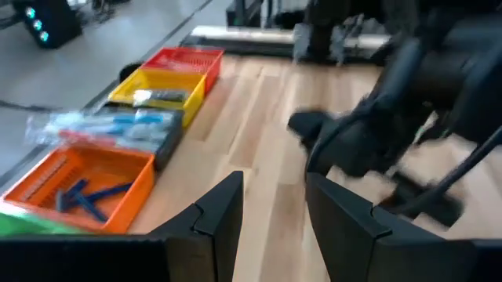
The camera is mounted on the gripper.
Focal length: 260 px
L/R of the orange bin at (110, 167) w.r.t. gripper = Left
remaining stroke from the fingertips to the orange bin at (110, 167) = 252mm
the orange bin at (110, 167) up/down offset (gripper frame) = Down by 110mm
